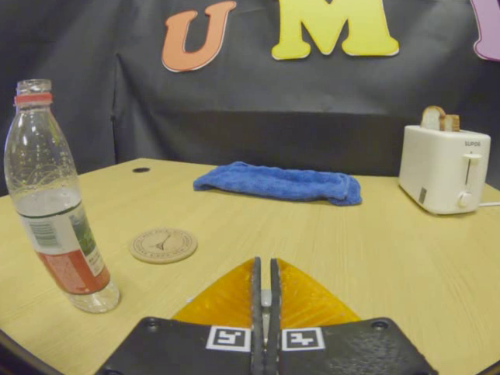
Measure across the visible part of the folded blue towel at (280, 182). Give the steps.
Physical span ≈ 36.2 cm
Edge pixels: (203, 174), (360, 192)
Span in pixels = √((360 - 203)² + (192 - 174)²) = 158 px
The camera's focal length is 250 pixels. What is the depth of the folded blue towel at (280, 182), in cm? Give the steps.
Distance = focal length × physical span / span in pixels = 250 × 36.2 / 158 = 57.3 cm
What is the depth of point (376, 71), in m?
0.548
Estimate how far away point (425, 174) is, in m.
0.393
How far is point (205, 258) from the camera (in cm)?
27.0
